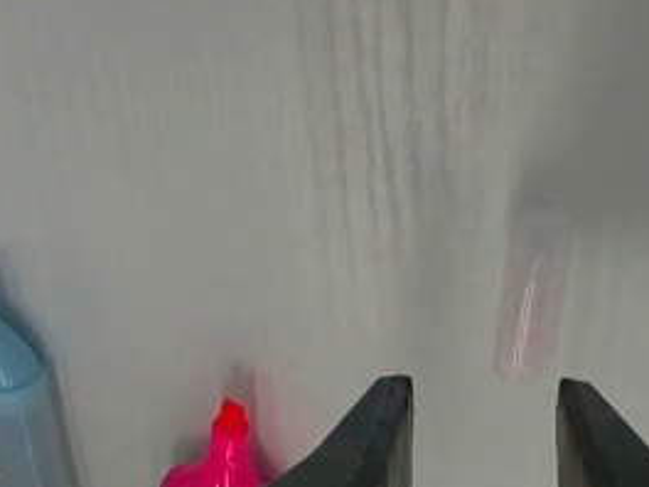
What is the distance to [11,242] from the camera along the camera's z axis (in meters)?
0.21

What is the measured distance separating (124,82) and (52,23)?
0.02 m

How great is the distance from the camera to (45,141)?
20.1cm

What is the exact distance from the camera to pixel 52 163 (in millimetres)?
202

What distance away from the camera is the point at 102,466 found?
23.3 centimetres

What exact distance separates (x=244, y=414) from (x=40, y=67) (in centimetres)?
7.8

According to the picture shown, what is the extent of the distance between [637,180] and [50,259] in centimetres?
12.2

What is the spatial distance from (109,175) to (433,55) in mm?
71

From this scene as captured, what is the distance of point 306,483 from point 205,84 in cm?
10.0

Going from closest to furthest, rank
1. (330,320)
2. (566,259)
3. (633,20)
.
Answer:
(633,20)
(566,259)
(330,320)

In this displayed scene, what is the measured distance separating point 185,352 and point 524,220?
0.08 m

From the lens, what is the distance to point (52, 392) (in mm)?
228

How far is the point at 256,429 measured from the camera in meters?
0.21

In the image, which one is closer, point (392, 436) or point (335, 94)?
point (392, 436)

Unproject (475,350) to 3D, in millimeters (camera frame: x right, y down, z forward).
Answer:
(30, 21, 187)

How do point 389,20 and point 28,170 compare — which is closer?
point 389,20

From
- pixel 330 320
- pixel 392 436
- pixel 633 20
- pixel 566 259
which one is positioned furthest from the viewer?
pixel 330 320

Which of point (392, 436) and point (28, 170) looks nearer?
point (392, 436)

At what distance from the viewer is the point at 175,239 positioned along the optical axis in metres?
0.20

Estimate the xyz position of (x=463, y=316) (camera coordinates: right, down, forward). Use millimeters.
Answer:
(27, 14, 185)

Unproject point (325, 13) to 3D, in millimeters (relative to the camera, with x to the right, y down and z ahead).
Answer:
(1, -40, 171)

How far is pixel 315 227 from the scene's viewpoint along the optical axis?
0.618 feet

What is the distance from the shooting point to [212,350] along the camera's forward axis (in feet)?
0.68
